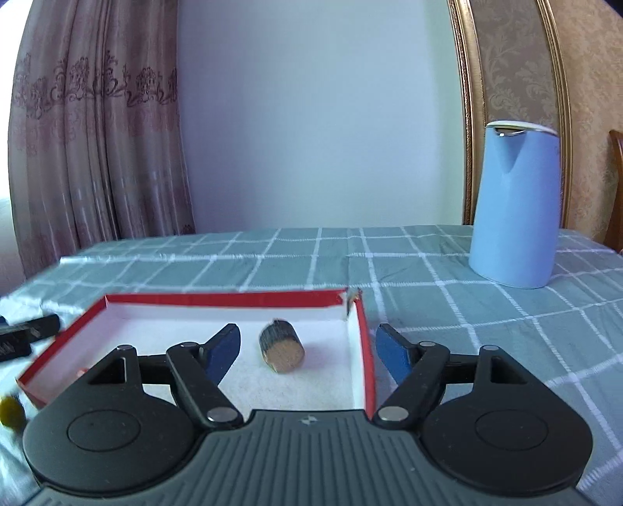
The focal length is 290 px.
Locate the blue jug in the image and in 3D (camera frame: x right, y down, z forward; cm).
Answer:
[514,211], at (28.0, -6.7, 32.0)

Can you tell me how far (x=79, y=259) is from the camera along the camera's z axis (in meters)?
0.55

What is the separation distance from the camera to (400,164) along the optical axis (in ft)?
3.21

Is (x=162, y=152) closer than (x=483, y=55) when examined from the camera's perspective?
No

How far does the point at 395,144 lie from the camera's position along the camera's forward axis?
958mm

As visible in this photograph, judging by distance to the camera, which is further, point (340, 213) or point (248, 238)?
point (340, 213)

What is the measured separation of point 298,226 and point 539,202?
98.4 cm

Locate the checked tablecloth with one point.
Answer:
[447, 311]

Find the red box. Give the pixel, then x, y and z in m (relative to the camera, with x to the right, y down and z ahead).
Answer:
(233,299), at (-0.082, 0.043, 0.309)

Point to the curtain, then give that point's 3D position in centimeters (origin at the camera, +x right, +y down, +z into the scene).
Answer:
[97, 137], at (-80.4, -47.0, 82.3)

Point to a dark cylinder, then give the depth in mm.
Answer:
(281, 351), 231 mm

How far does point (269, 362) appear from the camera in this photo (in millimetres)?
232

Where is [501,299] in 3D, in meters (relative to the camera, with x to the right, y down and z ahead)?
(0.247, 0.051, 0.312)

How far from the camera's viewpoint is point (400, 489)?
1.42 inches

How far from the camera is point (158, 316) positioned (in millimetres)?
318

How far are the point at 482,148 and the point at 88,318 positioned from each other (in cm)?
103.4

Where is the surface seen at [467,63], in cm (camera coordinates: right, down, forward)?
(49.8, -61.7, 65.6)

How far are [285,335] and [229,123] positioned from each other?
116.5cm

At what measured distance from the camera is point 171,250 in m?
0.57

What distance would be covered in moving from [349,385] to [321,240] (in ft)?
1.22

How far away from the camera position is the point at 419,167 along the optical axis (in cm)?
95.4

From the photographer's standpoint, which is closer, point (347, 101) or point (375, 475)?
point (375, 475)
